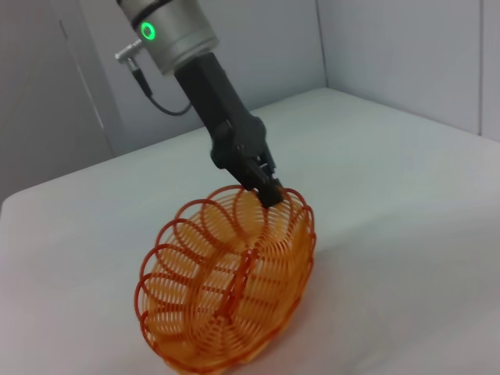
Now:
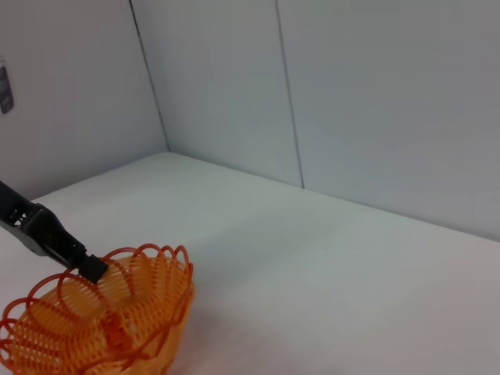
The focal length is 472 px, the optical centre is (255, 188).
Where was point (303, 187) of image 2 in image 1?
[480, 135]
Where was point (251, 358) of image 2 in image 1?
[427, 304]
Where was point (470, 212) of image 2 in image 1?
out of view
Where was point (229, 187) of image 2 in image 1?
[394, 129]
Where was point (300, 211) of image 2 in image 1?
[478, 161]
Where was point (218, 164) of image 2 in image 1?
[381, 104]
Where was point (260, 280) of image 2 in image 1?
[434, 229]
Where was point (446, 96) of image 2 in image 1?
out of view
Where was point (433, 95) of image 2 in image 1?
out of view
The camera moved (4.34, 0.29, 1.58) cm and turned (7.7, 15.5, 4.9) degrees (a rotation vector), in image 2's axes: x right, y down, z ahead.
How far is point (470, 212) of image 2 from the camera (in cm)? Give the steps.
Match in image 1: out of view, so can't triangulate
Estimated depth ≈ 44.2 cm
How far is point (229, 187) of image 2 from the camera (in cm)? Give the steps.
Match in image 1: (394, 129)
Lens distortion: small
Corrected for the turn = (394, 129) rotated by (-7.7, -15.5, -4.9) degrees = (259, 188)
Shift in x = 259 − 229 = 30 px
Pixels from centre = 259 − 255 = 4 px
Depth = (focal length × move right − pixels from centre × move ahead) / shift = (472 × 4.34 − 4 × 1.58) / 30 = (2048.48 − 6.32) / 30 = 2042.16 / 30 = 68.1 cm
